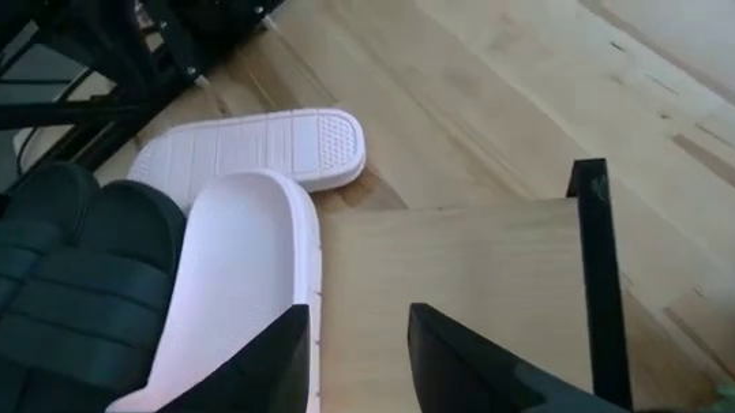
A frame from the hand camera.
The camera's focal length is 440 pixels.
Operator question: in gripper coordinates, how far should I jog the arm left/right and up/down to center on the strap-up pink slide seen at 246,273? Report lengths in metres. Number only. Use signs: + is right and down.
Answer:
[-0.050, 0.037]
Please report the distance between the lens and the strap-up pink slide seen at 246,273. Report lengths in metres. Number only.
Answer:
0.227
